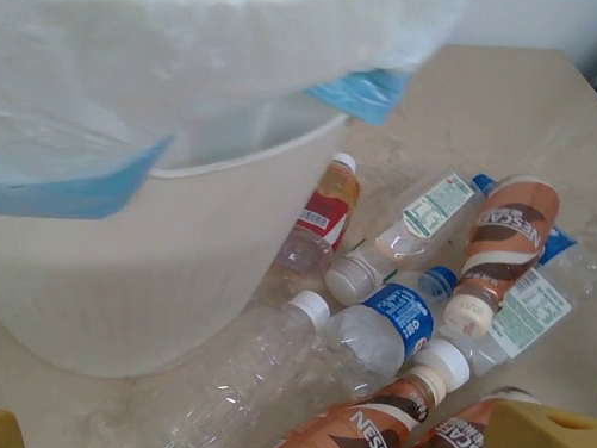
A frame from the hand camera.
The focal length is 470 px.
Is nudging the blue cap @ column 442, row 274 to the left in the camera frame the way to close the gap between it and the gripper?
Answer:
Yes
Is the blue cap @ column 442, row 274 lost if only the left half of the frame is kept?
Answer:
Yes
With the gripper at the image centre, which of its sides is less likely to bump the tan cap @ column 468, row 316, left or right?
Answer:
Left
